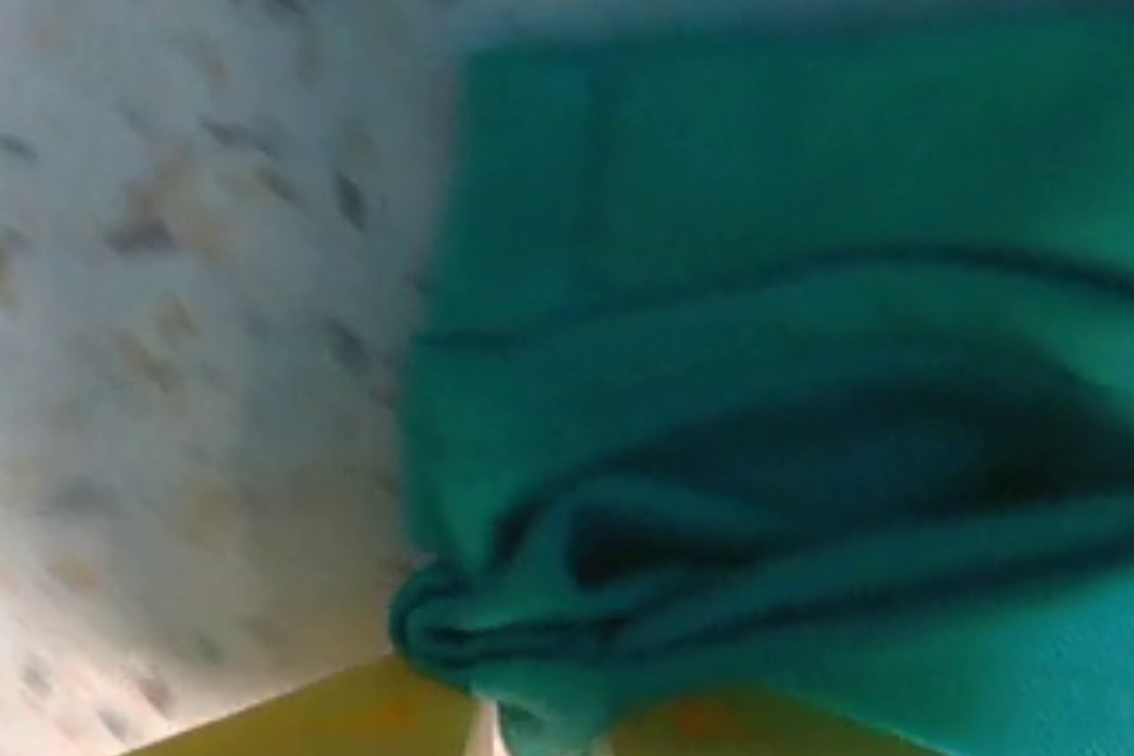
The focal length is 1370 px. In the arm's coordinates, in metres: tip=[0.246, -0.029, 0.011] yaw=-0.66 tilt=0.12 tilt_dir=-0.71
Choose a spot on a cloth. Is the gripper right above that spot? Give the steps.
Cloth: pixel (1125, 411)
Where the gripper would land: (539, 715)
Offset right in the image ≈ 0.035 m
Offset up in the image ≈ 0.025 m
Image right, in the arm's axes = (cos(yaw), sin(yaw)) = (cos(-0.66), sin(-0.66)) = (0.790, -0.613)
Image up, in the arm's axes = (-sin(yaw), cos(yaw)) = (0.613, 0.790)
Move = offset right · image right + offset up · image up = 0.035 · (0.790, -0.613) + 0.025 · (0.613, 0.790) = (0.043, -0.002) m
Goal = tip + move = (0.246, -0.029) + (0.043, -0.002) = (0.289, -0.031) m
Length of the move = √(0.043² + (-0.002)²) = 0.043 m
Lined up (within 0.02 m)? 0.043 ≥ 0.02, so no
